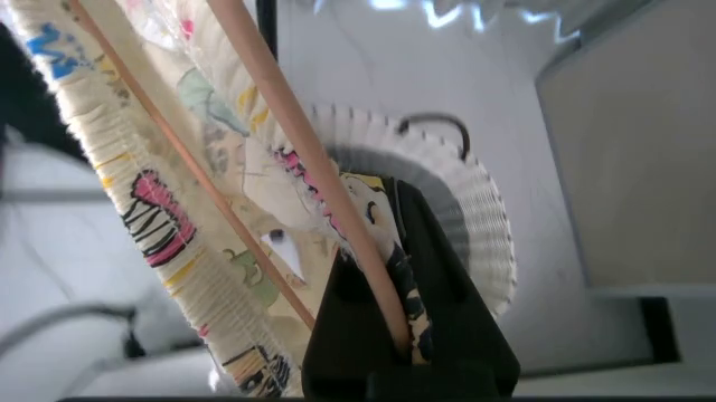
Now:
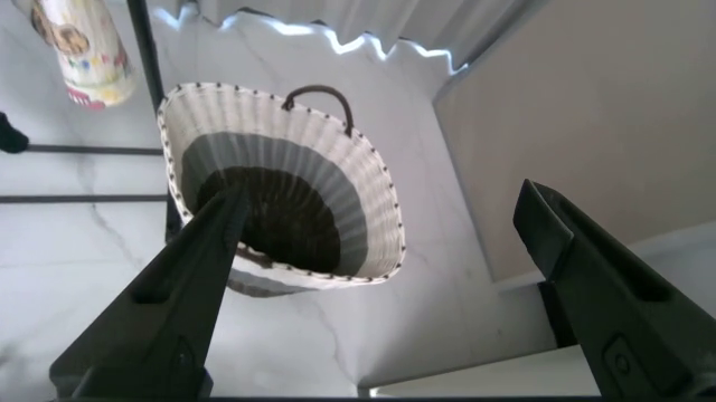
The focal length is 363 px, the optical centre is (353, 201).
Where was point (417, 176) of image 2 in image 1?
[514, 170]
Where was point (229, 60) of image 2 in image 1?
[323, 45]
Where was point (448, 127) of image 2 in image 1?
[552, 113]
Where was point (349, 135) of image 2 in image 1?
[464, 161]
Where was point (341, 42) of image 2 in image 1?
[439, 13]
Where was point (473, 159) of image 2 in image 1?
[581, 153]
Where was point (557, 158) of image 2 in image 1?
[693, 168]
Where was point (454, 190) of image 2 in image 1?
[554, 185]
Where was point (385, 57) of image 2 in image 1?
[484, 27]
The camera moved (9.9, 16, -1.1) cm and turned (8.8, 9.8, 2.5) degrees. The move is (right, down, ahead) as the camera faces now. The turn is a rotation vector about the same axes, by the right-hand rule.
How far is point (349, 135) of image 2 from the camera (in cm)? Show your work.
Same point in image 1: (464, 161)
Lens distortion: small
With the camera's turn undone = (464, 161) rotated by (-8.8, -9.8, -2.5) degrees = (398, 214)
Parallax in y = 214 − 135 = 79 px
Pixels from centre = 214 − 201 = 13 px
Depth = (focal length × move down − pixels from centre × move ahead) ÷ parallax = (363 × 16 − 13 × (-1.1)) ÷ 79 = (5808 − (-14.3)) ÷ 79 = 5822.3 ÷ 79 = 73.7 cm
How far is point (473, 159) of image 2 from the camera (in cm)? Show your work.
Same point in image 1: (581, 153)
Lens distortion: small
With the camera's turn undone = (581, 153) rotated by (-8.8, -9.8, -2.5) degrees = (500, 203)
Parallax in y = 203 − 159 = 44 px
Pixels from centre = 203 − 201 = 2 px
Depth = (focal length × move down − pixels from centre × move ahead) ÷ parallax = (363 × 16 − 2 × (-1.1)) ÷ 44 = (5808 − (-2.2)) ÷ 44 = 5810.2 ÷ 44 = 132.0 cm
